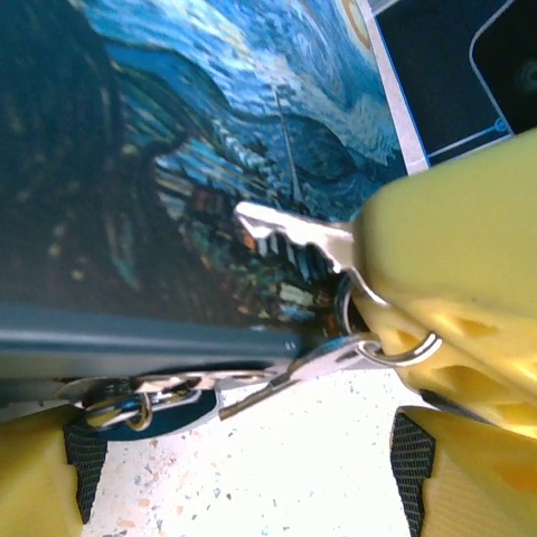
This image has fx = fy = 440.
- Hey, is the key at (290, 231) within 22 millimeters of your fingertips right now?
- no
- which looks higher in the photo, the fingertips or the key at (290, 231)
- the key at (290, 231)
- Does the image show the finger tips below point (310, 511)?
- no
